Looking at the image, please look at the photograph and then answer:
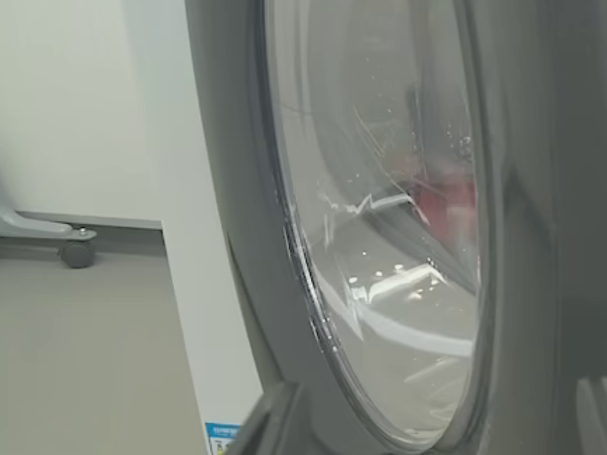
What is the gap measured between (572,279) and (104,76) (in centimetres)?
113.3

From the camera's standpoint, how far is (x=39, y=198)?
1.286 metres

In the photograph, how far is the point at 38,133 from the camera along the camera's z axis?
123.7 centimetres

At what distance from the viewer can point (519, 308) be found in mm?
122

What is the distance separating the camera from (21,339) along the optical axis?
1040 millimetres

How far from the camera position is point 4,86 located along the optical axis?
1220 millimetres

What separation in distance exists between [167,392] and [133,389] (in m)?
0.044

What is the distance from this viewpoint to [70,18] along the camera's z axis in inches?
45.07

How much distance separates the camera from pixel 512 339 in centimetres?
12.6

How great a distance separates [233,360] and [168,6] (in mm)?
286

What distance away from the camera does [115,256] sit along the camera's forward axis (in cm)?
131.1

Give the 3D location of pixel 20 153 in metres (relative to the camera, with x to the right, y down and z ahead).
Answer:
(-0.461, -0.118, 1.263)

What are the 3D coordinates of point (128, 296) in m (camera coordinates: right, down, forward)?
(-0.275, 0.112, 1.163)

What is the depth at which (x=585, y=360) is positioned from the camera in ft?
0.370

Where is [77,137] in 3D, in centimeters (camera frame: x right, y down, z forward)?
(-35.7, -14.1, 122.2)
